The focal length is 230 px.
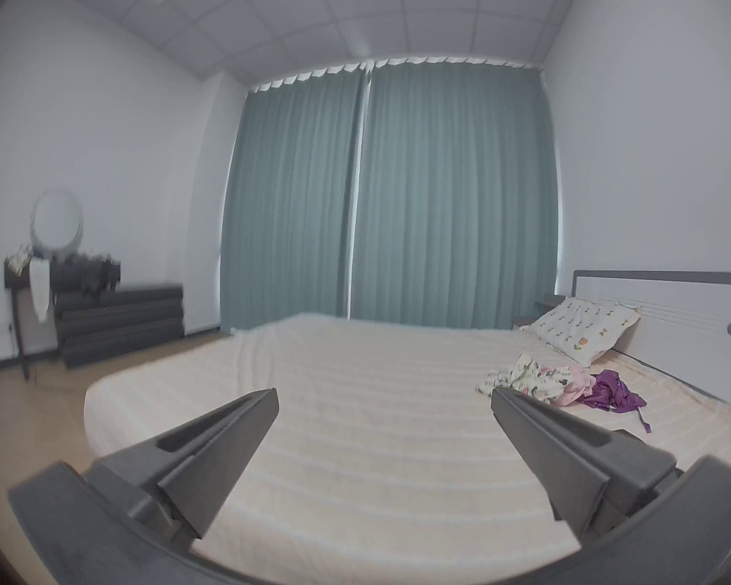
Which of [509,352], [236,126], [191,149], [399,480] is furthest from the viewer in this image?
[236,126]

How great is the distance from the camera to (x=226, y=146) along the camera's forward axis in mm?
2137

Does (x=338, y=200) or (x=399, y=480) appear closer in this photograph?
(x=399, y=480)

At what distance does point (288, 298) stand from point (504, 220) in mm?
2043

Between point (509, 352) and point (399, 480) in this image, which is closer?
point (399, 480)

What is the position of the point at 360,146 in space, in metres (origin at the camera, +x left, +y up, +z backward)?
(0.061, 1.317, -1.889)

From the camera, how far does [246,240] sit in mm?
2271

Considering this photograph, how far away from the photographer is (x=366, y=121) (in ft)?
6.063

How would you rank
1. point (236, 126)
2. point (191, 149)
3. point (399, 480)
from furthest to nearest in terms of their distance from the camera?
point (236, 126) > point (191, 149) > point (399, 480)

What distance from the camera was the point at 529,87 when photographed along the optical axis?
4.541ft

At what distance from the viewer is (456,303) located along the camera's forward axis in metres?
1.827

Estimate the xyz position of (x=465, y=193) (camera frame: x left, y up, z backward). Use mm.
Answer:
(-818, 807, -1707)

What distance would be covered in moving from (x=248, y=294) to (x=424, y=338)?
1.876 m

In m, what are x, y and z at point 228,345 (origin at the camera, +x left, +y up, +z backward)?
(0.626, -0.245, -0.977)

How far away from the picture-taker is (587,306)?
1.006 m

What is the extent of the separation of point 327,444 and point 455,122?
2.337 m

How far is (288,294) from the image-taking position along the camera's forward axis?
7.190ft

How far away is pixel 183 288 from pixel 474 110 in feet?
10.496

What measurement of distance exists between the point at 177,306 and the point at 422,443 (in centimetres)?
241.6

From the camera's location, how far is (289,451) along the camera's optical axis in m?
0.437

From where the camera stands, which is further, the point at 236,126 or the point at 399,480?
the point at 236,126

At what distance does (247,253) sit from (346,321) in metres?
1.393

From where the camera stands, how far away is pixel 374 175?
1887mm
